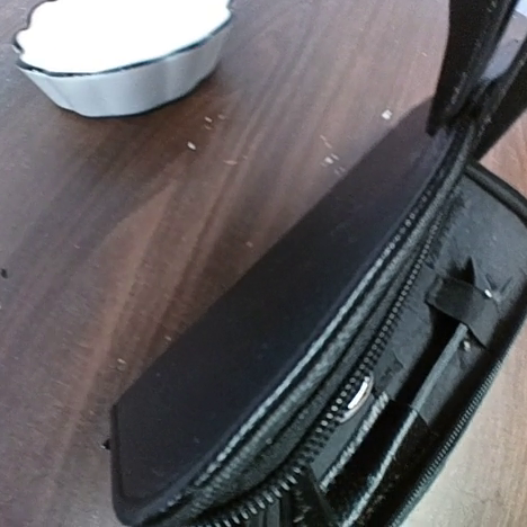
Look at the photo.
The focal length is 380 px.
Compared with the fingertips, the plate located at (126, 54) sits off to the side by 7.4 centimeters left.
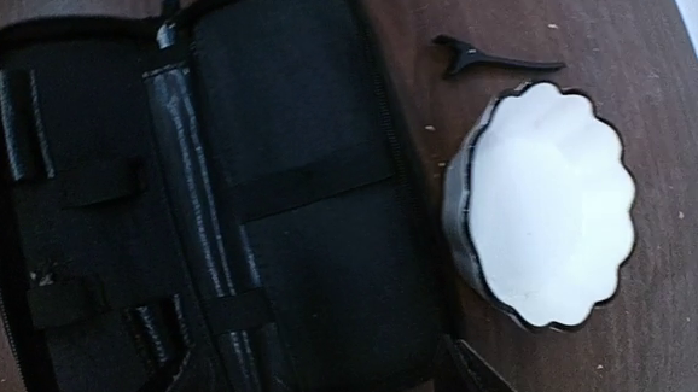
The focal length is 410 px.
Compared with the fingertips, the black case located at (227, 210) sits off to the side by 4.4 centimeters left.
